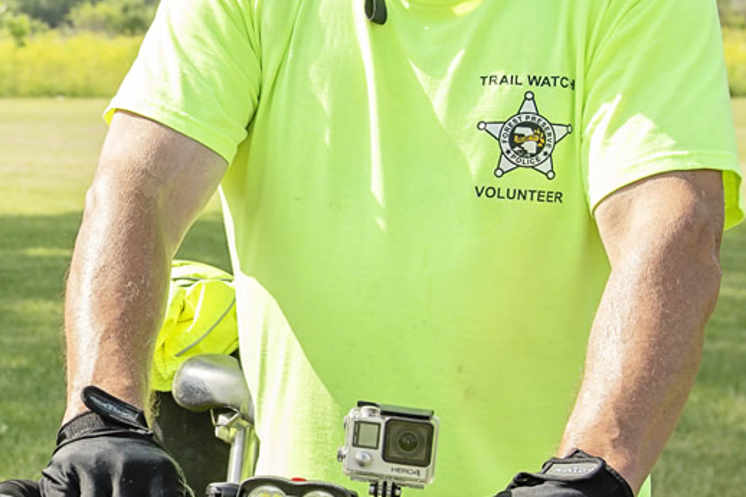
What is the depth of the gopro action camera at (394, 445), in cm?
204.1
